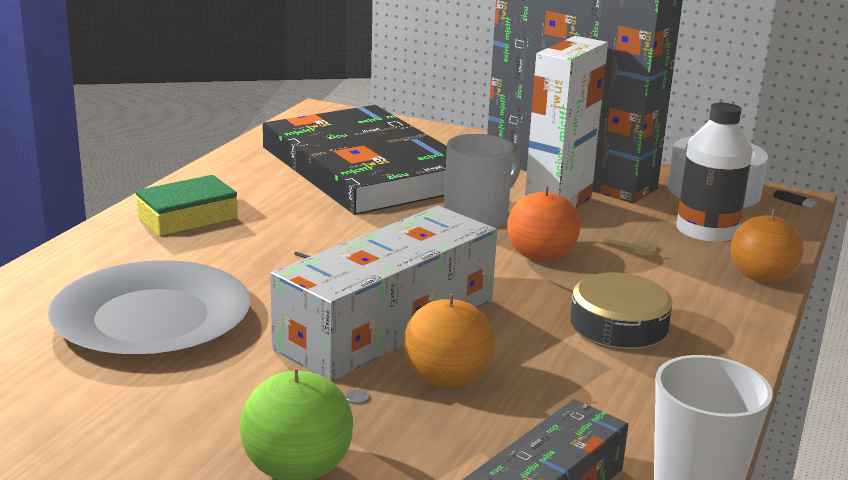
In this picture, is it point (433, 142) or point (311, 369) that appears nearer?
point (311, 369)

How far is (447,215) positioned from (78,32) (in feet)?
9.323

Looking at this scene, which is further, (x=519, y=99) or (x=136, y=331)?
(x=519, y=99)

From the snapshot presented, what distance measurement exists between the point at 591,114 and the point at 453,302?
39.1 cm

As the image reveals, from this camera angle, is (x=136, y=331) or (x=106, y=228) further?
(x=106, y=228)

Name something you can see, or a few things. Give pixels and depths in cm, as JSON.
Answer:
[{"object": "plate", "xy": [149, 307], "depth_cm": 100.1}, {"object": "box", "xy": [377, 289], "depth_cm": 91.6}]

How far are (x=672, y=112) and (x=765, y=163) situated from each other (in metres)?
0.327

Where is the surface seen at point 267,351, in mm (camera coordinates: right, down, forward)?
(-129, 92, 949)

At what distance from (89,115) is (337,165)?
2339mm

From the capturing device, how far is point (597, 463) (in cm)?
78.1

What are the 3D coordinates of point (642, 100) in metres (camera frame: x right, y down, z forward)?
(0.230, -0.147, 1.214)

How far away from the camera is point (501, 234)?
3.859ft

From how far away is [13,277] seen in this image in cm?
105.1

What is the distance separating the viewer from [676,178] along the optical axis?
50.42 inches

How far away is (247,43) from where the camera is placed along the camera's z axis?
3700 millimetres

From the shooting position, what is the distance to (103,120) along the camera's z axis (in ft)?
11.013

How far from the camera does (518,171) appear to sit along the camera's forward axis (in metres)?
1.240

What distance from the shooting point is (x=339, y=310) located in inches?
35.01
